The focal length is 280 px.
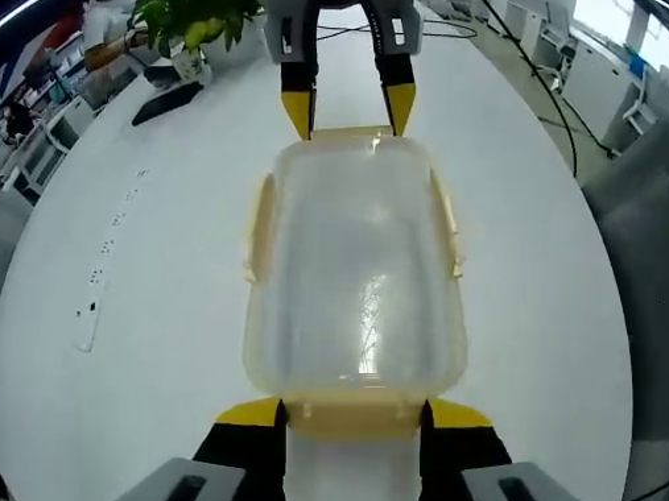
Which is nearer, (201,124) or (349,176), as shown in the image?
(349,176)

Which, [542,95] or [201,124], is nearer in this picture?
[201,124]

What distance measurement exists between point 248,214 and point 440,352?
207mm

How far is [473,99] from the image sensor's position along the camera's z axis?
0.342m

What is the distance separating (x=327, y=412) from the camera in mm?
101

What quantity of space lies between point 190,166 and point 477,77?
1.610 feet

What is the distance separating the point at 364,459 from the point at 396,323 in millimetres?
97

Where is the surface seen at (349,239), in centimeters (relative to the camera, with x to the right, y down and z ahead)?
(1.0, -0.8, 20.1)

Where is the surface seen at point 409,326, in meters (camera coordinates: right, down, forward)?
(0.047, 0.048, 0.167)

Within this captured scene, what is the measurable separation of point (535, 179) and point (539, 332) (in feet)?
0.593

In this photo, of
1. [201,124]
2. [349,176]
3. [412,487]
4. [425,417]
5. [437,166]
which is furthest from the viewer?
[201,124]

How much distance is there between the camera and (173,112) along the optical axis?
433mm

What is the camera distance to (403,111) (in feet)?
0.569

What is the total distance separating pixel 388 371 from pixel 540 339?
13.2 centimetres

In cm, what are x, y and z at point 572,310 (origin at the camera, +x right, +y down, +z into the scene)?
(20.8, 4.9, 17.6)

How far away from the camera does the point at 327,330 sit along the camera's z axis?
0.565ft

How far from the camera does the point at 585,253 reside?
0.200 m

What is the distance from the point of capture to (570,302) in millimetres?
179

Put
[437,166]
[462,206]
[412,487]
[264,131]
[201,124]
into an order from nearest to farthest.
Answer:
[412,487]
[462,206]
[437,166]
[264,131]
[201,124]

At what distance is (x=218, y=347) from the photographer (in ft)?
0.651

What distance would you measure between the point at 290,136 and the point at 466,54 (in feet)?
1.532

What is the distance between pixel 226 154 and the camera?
31.9cm

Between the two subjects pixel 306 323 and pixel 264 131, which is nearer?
pixel 306 323
